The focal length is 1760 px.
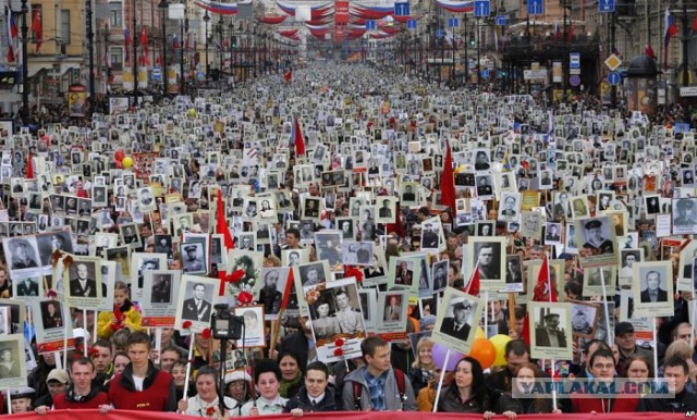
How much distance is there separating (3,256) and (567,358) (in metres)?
9.05

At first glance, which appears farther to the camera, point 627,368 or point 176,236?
point 176,236

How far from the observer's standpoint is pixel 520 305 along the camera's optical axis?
1475cm

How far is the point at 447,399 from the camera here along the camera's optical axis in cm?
1073

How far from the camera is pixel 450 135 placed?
144ft

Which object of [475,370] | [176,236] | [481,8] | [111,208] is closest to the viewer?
[475,370]

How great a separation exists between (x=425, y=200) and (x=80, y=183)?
19.7ft

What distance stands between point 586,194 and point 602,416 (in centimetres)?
1439

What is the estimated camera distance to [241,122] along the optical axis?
5412cm

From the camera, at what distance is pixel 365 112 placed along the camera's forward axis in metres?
60.3

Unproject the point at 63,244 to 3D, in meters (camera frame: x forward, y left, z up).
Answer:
(16.47, 2.66, -0.32)

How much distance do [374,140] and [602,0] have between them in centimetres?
1860

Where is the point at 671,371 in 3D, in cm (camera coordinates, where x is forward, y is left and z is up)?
(1059, -194, -97)

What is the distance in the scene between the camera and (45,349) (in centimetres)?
1277

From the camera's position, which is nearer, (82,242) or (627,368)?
(627,368)

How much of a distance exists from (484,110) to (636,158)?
93.7 feet

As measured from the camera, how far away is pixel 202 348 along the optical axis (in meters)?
13.2

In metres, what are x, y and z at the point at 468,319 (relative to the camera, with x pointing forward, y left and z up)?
(11.30, -0.77, -0.70)

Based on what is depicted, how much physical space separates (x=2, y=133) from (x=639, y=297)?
31.7m

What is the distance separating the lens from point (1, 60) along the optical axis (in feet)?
219

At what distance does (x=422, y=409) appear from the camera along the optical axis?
1128 centimetres

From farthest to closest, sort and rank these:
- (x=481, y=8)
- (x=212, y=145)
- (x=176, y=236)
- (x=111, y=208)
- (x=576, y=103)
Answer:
(x=481, y=8), (x=576, y=103), (x=212, y=145), (x=111, y=208), (x=176, y=236)

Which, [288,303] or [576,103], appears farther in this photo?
[576,103]
